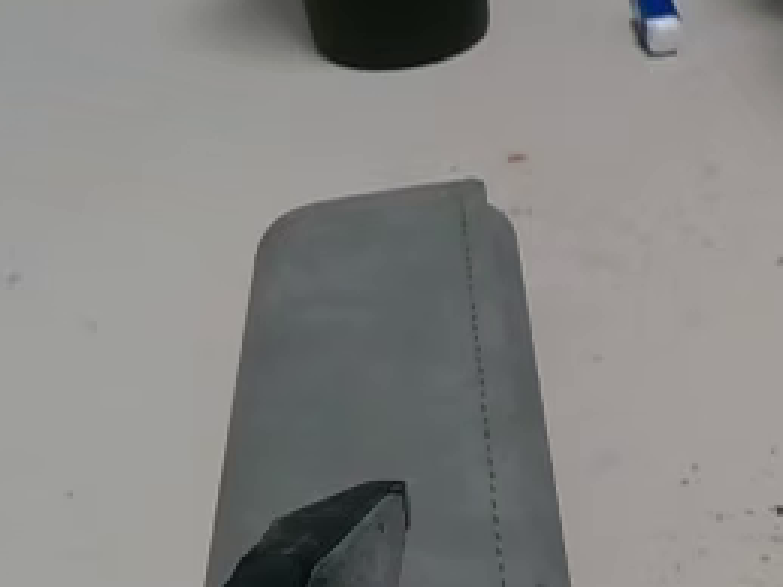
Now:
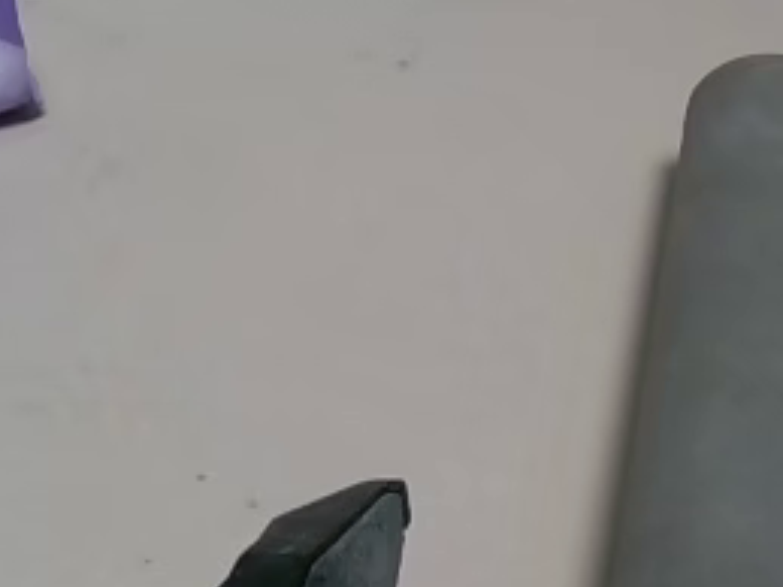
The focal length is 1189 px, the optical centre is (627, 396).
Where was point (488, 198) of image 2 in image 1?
[94, 397]
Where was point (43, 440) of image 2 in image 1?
out of view
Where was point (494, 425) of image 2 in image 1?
out of view
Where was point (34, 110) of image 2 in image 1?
out of view
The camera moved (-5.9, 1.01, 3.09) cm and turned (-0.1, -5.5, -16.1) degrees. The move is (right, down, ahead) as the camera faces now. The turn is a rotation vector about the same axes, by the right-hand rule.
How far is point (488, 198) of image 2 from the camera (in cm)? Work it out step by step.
Match in image 1: (94, 397)
Lens distortion: small
With the camera's turn undone = (94, 397) rotated by (0.1, 5.5, 16.1) degrees = (244, 268)
Disparity in x = 244 − 488 = -244 px
Pixels from centre = 244 − 627 = -383 px
Depth = (focal length × move right − pixels from centre × move ahead) / disparity = (1189 × (-5.9) − (-383) × 3.09) / (-244) = (-7015.1 − (-1183.47)) / (-244) = -5831.63 / (-244) = 23.9 cm
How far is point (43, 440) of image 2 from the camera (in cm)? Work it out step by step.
Match in image 1: out of view, so can't triangulate
Estimated depth ≈ 17.3 cm
